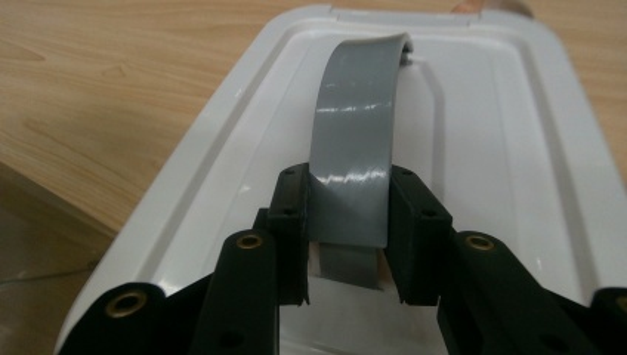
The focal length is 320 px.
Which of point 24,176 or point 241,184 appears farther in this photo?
point 24,176

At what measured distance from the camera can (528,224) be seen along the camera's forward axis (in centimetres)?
10.5

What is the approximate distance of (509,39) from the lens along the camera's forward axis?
0.18 metres

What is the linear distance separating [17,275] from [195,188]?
0.358 ft

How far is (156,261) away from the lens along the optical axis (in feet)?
0.48

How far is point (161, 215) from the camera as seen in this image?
155 mm

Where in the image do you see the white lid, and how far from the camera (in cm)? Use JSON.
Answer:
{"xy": [518, 148], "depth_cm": 12.6}

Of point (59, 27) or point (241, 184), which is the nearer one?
point (241, 184)

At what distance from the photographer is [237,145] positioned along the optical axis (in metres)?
0.18

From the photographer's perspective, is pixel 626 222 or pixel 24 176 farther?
pixel 24 176

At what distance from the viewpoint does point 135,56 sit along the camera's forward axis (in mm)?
239

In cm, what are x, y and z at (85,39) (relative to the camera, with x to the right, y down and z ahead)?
(-18.4, -11.3, 25.8)

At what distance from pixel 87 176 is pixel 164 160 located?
0.05 metres

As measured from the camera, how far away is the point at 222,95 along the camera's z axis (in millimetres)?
196

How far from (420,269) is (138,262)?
0.394ft

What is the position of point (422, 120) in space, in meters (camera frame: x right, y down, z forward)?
(0.051, -0.027, 0.147)

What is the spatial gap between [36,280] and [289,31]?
208 millimetres

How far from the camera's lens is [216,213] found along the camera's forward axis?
0.16m
